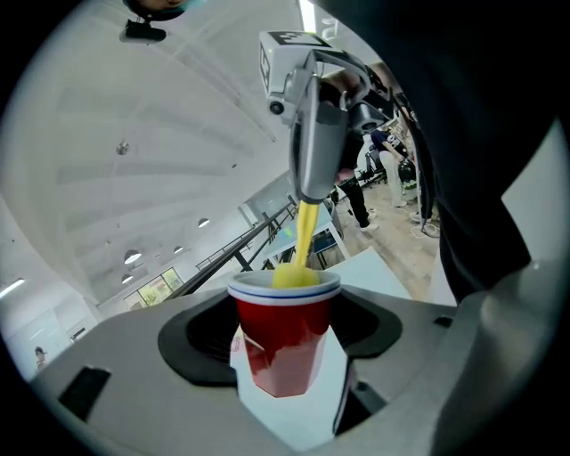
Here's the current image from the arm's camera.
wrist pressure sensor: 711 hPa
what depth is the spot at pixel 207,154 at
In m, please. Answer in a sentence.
The camera sees the spot at pixel 207,154 at a depth of 3.45 m.

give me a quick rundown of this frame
A fisheye view of a gripper around a red cup with a white rim, with another gripper above it holding a yellow object at the cup's opening, and people standing in a bright room behind.

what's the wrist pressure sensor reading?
The wrist pressure sensor reads 711 hPa.

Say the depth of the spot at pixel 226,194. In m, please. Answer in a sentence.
The camera sees the spot at pixel 226,194 at a depth of 5.46 m.

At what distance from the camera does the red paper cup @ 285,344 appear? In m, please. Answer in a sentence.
The range from the camera to the red paper cup @ 285,344 is 0.06 m.

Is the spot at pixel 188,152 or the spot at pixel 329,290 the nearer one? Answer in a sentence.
From the camera's viewpoint, the closer of the spot at pixel 188,152 and the spot at pixel 329,290 is the spot at pixel 329,290.

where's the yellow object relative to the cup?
Its lower end is at the opening of the cup, with the rest sticking up above the rim.

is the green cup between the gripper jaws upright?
The cup between the jaws is upright, but it's red on the outside, not green.

